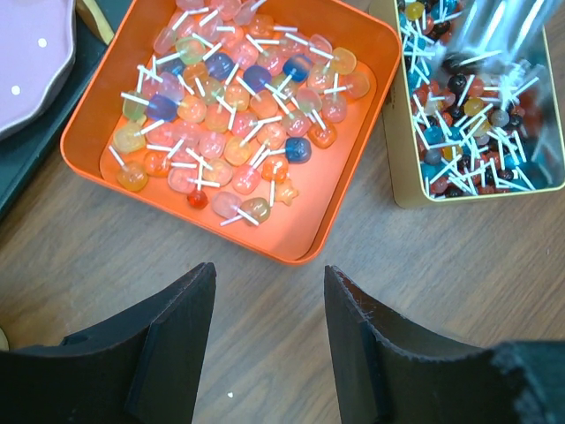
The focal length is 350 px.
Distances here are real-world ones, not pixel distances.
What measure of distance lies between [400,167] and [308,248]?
0.097 m

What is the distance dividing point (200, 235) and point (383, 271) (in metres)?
0.153

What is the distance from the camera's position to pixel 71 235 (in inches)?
10.56

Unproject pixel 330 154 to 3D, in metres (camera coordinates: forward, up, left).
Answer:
(0.288, 0.051, -0.035)

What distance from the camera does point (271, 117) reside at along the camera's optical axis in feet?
0.927

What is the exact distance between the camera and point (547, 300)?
29.6cm

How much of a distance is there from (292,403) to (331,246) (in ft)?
0.422

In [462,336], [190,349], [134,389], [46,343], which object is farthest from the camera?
[462,336]

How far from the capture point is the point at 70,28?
255 mm

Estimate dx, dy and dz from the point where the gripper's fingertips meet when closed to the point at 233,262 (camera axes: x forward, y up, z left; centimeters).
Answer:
(12.9, -1.4, 3.6)

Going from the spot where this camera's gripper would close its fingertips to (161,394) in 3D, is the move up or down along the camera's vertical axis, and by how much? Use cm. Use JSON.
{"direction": "down", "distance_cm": 1.9}

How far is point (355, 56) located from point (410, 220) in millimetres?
146

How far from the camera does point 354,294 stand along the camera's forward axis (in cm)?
10.6

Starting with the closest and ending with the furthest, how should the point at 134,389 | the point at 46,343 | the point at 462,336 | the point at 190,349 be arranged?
the point at 134,389 → the point at 190,349 → the point at 46,343 → the point at 462,336

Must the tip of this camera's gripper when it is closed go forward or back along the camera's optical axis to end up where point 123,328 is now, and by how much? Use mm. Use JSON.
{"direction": "back", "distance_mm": 69}

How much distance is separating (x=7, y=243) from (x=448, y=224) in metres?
0.357

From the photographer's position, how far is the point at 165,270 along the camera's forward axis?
0.272 meters

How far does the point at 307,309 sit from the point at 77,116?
0.215 metres

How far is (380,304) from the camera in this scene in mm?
98

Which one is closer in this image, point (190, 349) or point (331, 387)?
point (190, 349)

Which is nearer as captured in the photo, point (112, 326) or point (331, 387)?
point (112, 326)

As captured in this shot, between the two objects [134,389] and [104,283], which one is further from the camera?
[104,283]

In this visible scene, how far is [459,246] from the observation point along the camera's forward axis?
0.294 metres

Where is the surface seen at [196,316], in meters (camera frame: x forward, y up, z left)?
(0.115, -0.034, 0.031)

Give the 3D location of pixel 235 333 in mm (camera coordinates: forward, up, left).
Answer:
(272, -94, 42)

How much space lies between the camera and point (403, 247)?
289mm

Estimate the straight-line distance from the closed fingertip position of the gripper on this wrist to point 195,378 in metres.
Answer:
0.051
